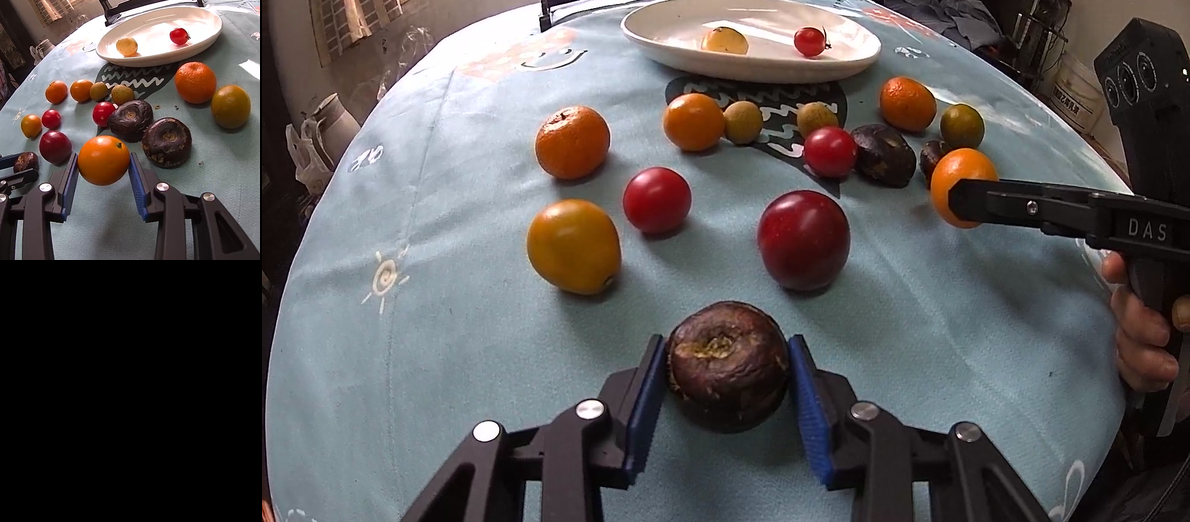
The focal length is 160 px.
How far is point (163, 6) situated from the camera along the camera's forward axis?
0.413m

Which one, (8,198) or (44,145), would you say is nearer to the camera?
(8,198)

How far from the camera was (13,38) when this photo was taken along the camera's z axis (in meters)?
1.059

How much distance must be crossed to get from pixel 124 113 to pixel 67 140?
75 mm

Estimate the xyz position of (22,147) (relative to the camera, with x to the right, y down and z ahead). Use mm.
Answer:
(-184, 34, 228)

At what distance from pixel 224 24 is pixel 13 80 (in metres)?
2.254

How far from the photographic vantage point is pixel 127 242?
101mm

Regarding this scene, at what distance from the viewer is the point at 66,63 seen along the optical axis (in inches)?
14.69

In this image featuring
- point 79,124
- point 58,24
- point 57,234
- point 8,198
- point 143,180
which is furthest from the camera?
point 58,24

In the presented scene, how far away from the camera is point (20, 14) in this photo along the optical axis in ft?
3.301

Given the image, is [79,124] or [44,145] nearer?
[44,145]

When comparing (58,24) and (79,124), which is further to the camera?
(58,24)

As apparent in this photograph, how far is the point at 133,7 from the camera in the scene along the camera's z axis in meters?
0.460

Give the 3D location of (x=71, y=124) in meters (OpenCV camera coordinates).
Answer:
(-0.083, -0.007, 0.215)

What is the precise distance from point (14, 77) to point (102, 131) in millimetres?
2093

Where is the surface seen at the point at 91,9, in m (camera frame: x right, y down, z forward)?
(-0.272, -0.973, 0.977)

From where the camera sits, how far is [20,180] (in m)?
0.149

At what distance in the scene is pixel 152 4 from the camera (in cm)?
48.1

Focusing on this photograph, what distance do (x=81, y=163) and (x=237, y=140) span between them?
13.2cm

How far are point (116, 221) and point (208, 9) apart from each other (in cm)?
51.1

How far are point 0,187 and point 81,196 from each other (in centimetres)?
9.5

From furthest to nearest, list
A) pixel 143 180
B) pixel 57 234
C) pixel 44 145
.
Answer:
pixel 44 145
pixel 57 234
pixel 143 180

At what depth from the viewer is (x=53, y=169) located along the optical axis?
0.176m
